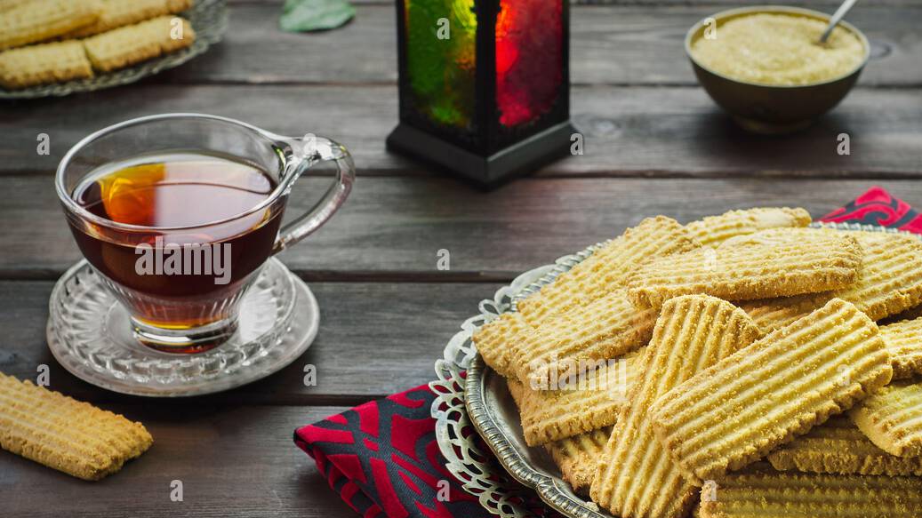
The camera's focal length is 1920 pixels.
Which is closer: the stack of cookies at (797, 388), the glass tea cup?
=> the stack of cookies
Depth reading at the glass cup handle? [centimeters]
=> 81.5 cm
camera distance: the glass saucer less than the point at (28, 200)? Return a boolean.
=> true
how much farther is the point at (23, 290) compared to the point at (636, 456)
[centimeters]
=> 17.6 cm
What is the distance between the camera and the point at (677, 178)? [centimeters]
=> 95.6 cm
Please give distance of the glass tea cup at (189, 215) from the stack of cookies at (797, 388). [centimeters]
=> 26.7 cm
